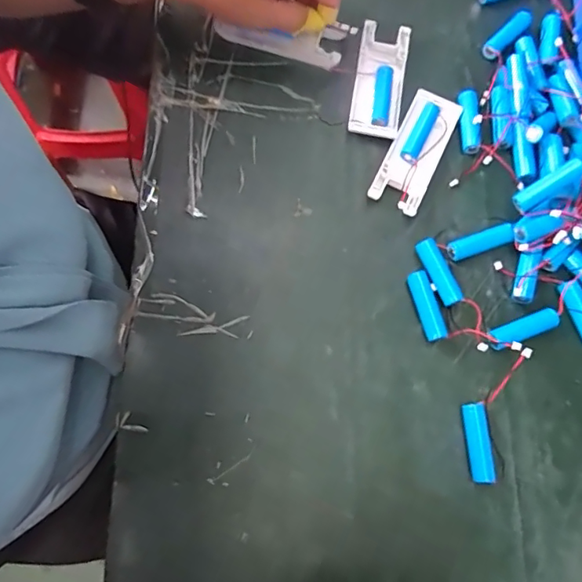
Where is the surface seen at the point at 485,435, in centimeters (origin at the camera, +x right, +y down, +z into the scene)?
(13.0, 9.7, 33.1)

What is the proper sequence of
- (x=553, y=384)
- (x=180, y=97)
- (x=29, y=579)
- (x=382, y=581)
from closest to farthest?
(x=382, y=581) → (x=553, y=384) → (x=180, y=97) → (x=29, y=579)

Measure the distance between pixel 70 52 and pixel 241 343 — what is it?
0.595 m

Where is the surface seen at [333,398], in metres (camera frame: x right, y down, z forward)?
(0.029, 0.074, 0.341)

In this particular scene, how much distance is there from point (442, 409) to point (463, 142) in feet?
0.691

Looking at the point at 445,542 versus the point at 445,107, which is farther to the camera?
the point at 445,107

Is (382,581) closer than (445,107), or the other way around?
(382,581)

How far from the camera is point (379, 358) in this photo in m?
0.351

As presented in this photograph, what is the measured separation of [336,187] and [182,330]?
6.32 inches

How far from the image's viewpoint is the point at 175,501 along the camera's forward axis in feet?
1.050

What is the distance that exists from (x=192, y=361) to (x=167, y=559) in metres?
0.126

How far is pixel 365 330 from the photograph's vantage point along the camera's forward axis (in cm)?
35.6

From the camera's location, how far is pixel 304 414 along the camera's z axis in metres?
0.338

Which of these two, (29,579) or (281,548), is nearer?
(281,548)

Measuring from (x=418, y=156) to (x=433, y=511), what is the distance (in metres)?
0.260

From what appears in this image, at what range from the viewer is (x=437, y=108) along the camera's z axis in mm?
394

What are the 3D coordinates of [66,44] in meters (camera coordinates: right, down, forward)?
(-0.316, -0.347, 0.695)

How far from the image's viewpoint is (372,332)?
0.357 metres

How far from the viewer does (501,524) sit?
32.9cm

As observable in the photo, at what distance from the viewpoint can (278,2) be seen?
0.367m

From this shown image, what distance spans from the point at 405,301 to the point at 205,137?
202mm

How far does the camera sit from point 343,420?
1.105 feet

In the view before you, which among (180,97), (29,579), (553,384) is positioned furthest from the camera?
(29,579)
